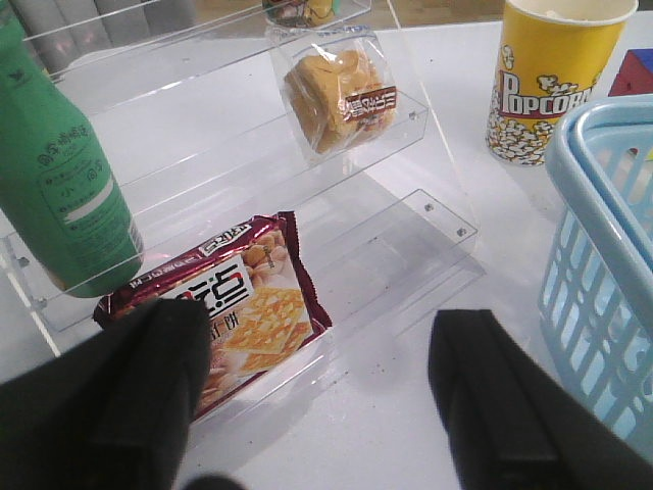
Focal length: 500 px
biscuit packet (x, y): (230, 307)
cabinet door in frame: false
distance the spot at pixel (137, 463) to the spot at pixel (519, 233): 492 mm
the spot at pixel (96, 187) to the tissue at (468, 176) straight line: no tissue visible
